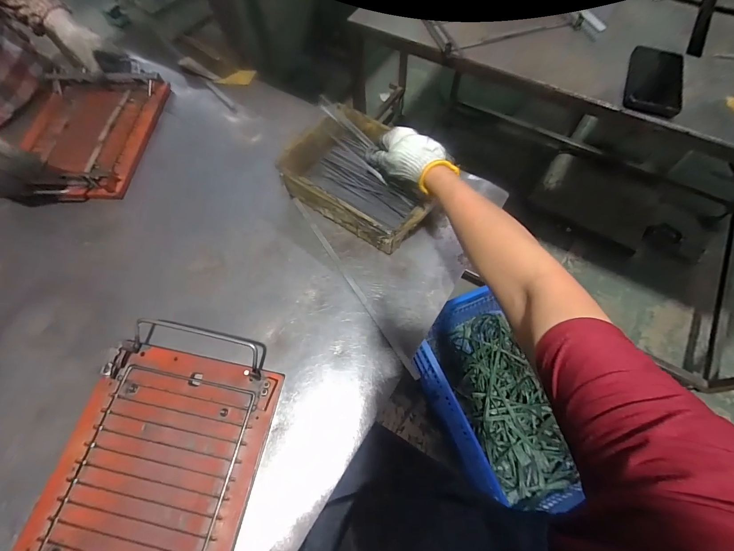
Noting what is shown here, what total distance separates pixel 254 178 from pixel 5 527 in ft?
1.90

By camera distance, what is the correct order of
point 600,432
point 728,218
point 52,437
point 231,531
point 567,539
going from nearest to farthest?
point 567,539, point 600,432, point 231,531, point 52,437, point 728,218

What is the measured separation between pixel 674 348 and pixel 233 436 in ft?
4.50

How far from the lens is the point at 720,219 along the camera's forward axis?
122.0 cm

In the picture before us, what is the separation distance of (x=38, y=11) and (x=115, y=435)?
2.552ft

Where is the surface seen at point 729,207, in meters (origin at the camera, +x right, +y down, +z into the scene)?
(1.296, -0.242, 1.219)

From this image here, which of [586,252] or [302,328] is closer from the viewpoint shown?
[302,328]

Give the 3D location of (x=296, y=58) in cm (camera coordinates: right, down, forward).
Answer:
(-30.6, -93.8, 147.2)

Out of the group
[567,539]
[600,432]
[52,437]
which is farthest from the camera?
[52,437]

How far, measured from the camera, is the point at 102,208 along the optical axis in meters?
0.60

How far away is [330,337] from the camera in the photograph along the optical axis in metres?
0.50

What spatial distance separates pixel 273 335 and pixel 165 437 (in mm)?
181

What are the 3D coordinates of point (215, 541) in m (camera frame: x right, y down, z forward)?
(-0.174, 0.307, 0.393)

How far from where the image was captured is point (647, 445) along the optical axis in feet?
0.59

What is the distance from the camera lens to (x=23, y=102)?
718 millimetres

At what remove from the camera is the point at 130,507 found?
0.41 metres

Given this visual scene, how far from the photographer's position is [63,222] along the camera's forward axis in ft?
1.94

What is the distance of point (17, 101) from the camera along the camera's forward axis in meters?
0.70

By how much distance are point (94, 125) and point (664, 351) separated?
5.586ft

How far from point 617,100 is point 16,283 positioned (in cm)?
100.1

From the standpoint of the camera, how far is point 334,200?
0.51 m

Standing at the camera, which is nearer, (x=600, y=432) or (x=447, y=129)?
(x=600, y=432)
